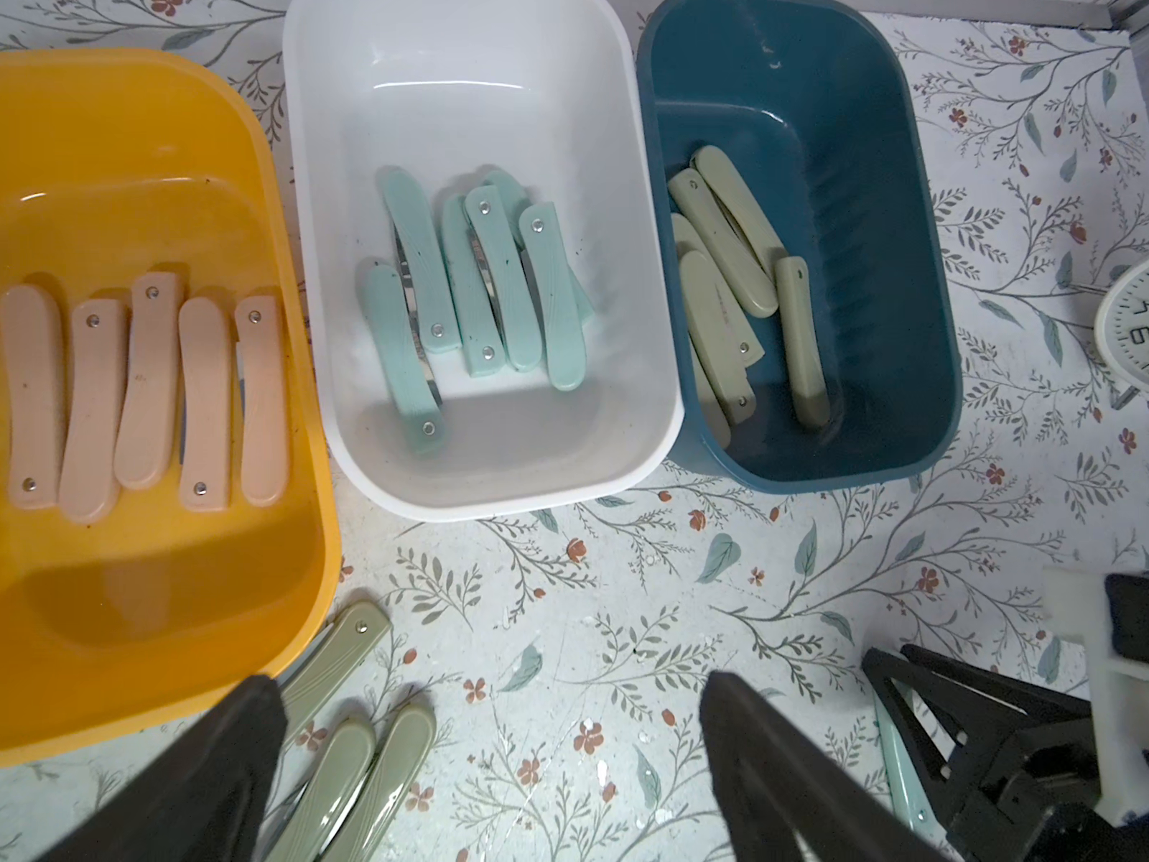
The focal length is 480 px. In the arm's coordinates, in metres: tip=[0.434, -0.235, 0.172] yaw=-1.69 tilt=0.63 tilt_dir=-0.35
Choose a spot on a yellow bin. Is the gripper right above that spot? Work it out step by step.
Yellow bin: at (65, 172)
Spot straight below the gripper: (453, 575)
Error right in the picture ≈ -0.194 m
Error up in the picture ≈ 0.188 m
Picture right, in the arm's axes = (cos(yaw), sin(yaw)) = (cos(-1.69), sin(-1.69)) = (-0.119, -0.993)
Picture up, in the arm's axes = (-sin(yaw), cos(yaw)) = (0.993, -0.119)
Move = error right * picture right + error up * picture up = -0.194 * (-0.119, -0.993) + 0.188 * (0.993, -0.119) = (0.210, 0.170) m
New position = tip + move = (0.434, -0.235) + (0.210, 0.170) = (0.644, -0.065) m
Distance to move = sqrt(0.210^2 + 0.170^2) = 0.270 m
Lined up (within 0.02 m)? 0.270 >= 0.02, so no
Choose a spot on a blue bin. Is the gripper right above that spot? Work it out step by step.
Blue bin: at (769, 79)
Spot straight below the gripper: (453, 575)
Error right in the picture ≈ 0.189 m
Error up in the picture ≈ 0.276 m
Picture right, in the arm's axes = (cos(yaw), sin(yaw)) = (cos(-1.69), sin(-1.69)) = (-0.119, -0.993)
Picture up, in the arm's axes = (-sin(yaw), cos(yaw)) = (0.993, -0.119)
Move = error right * picture right + error up * picture up = 0.189 * (-0.119, -0.993) + 0.276 * (0.993, -0.119) = (0.252, -0.221) m
New position = tip + move = (0.434, -0.235) + (0.252, -0.221) = (0.686, -0.456) m
Distance to move = sqrt(0.252^2 + (-0.221)^2) = 0.335 m
Lined up (within 0.02 m)? 0.335 >= 0.02, so no
